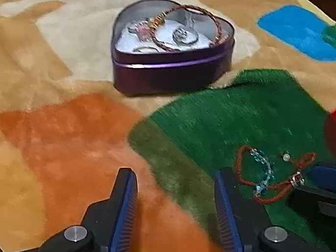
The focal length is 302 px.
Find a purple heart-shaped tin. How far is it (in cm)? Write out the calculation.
Location: (172, 60)
Endpoints: (110, 47), (234, 45)
Span in the image = sqrt((234 - 110)^2 + (47 - 45)^2) = 124 px
Actual span ≈ 9.2 cm
Distance from the camera = focal length * actual span / span in the image = 302 * 9.2 / 124 = 22.4 cm
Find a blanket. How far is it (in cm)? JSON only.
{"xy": [5, 90], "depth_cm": 17.0}
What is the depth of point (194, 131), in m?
0.202
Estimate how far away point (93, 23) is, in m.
0.274
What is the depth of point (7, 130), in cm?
15.7
